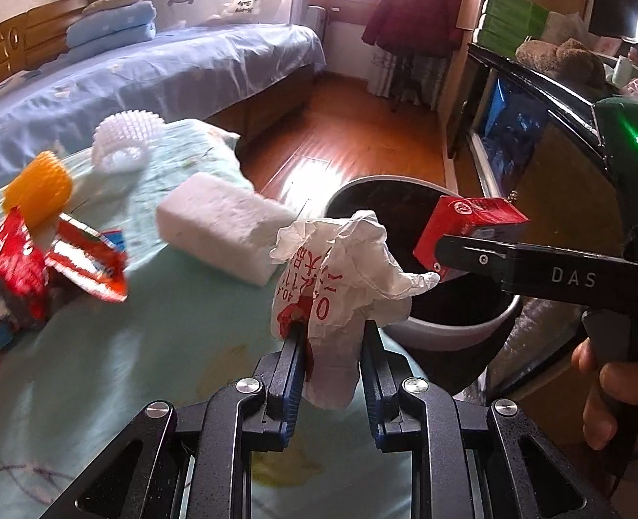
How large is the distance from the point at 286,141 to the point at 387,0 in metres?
1.323

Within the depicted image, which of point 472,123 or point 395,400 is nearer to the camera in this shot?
point 395,400

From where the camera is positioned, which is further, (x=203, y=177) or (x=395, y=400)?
(x=203, y=177)

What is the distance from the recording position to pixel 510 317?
22.1 centimetres

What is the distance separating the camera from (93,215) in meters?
0.214

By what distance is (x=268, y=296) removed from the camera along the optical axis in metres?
0.174

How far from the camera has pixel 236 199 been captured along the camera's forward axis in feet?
0.585

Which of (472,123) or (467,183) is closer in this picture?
(467,183)

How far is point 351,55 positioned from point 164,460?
266.2cm

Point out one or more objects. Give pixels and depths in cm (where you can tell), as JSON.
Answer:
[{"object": "crumpled white wrapper", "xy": [339, 270], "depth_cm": 10.6}, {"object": "white foam block", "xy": [222, 235], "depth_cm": 15.9}, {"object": "carton", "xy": [466, 221], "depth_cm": 16.1}, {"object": "orange foam net", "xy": [39, 189]}, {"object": "white foam net", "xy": [122, 142]}, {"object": "trash bin", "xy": [447, 338], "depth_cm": 19.8}]

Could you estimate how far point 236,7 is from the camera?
134.0 cm

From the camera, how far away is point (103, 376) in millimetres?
129

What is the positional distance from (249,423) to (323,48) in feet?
8.833

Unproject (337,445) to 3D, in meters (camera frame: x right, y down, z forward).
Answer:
(0.008, 0.087, 0.122)

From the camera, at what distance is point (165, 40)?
1054 millimetres

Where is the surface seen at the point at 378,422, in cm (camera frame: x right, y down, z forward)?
(1.5, 4.3, 7.0)

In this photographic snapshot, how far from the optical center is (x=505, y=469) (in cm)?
4.4

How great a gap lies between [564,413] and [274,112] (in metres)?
1.434
